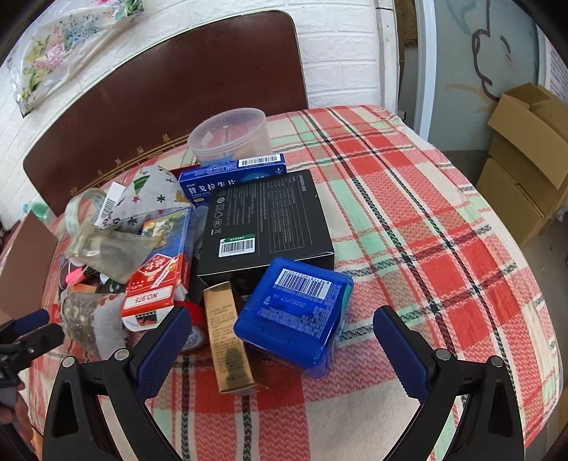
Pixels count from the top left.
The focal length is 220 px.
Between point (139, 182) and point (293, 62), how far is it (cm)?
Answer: About 35.1cm
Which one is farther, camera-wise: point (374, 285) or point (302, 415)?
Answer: Point (374, 285)
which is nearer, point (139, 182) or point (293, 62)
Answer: Point (139, 182)
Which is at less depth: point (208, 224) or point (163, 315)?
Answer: Point (163, 315)
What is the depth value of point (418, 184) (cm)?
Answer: About 22.0cm
